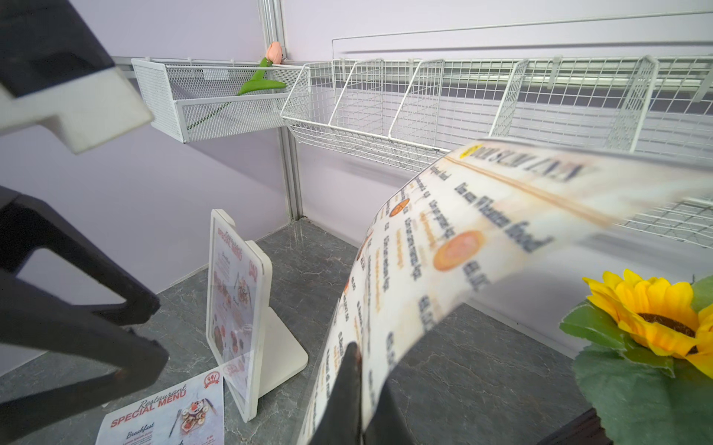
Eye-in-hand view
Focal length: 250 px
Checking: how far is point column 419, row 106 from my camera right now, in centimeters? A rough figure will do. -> 44
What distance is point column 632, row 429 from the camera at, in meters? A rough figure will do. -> 0.13
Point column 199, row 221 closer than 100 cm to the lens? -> Yes
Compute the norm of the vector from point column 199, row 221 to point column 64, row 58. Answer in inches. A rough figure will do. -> 23
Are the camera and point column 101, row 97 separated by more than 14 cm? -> No
